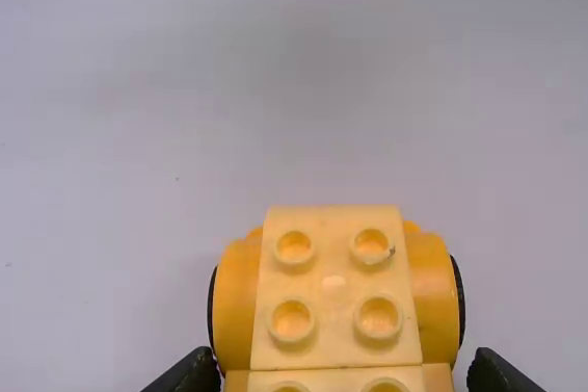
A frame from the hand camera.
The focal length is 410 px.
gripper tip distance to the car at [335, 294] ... 22 millimeters
